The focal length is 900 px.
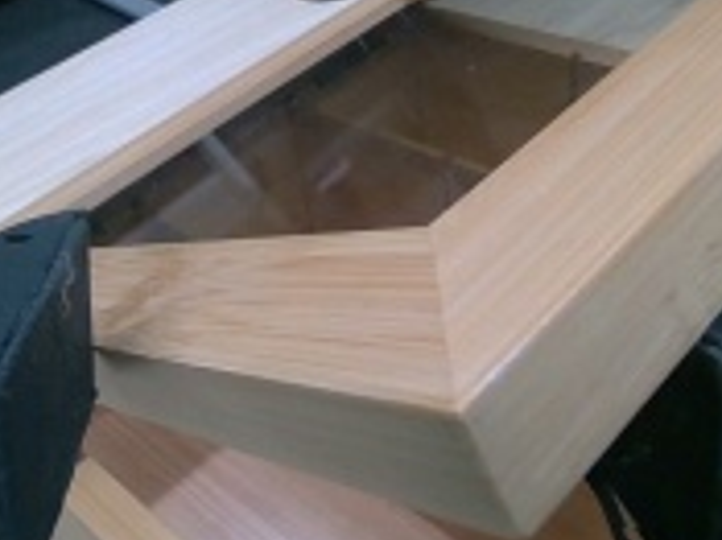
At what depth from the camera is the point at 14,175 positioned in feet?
1.46

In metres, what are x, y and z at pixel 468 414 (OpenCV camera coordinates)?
(0.007, 0.010, 0.066)

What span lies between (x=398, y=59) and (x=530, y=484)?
27.9 centimetres

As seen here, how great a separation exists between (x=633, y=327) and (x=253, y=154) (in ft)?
0.78

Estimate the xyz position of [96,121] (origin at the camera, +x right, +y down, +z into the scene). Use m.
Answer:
(-0.146, -0.082, 0.477)

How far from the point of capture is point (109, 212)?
0.888 feet

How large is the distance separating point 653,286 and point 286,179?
238 mm

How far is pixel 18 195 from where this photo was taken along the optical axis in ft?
1.41

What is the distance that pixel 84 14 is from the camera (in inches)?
88.07

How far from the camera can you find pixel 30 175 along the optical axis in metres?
0.44

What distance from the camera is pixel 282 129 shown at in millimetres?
308

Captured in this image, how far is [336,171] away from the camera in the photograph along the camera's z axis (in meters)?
0.31

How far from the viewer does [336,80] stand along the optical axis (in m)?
0.32

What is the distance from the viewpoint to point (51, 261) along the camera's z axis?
8.6cm

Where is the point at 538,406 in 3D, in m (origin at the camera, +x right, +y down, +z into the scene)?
(0.013, 0.010, 0.071)
